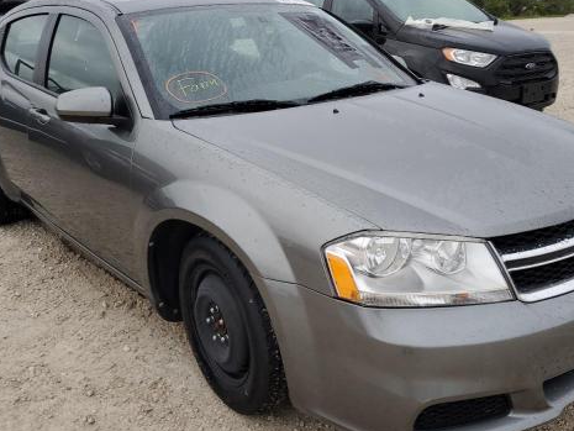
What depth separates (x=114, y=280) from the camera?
376 centimetres

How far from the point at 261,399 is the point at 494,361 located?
875 mm

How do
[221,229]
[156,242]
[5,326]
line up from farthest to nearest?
[5,326], [156,242], [221,229]

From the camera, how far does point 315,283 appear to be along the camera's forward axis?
1943mm

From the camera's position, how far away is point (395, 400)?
1.86 metres

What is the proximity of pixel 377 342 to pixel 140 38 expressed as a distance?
1.80 m

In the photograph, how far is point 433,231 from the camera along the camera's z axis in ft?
6.23

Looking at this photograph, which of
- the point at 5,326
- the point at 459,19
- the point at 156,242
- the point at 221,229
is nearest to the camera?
the point at 221,229

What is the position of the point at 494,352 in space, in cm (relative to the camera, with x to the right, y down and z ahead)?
(58, 38, 181)

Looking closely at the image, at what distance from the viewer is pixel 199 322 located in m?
2.59

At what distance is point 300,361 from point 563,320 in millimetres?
799

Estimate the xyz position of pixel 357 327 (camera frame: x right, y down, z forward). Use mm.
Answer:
(202, 322, 1868)

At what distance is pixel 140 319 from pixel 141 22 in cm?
145

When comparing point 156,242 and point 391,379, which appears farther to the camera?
point 156,242

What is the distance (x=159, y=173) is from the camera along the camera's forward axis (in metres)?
2.51

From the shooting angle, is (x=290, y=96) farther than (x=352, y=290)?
Yes

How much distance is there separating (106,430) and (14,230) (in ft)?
8.30

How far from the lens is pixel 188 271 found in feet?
8.33

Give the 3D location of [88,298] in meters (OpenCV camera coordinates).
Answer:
(-1.08, 0.45, 3.57)

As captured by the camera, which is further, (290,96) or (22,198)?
(22,198)

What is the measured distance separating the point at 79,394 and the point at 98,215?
801 millimetres

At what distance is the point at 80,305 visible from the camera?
349 centimetres

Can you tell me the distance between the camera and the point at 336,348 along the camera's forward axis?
193 centimetres
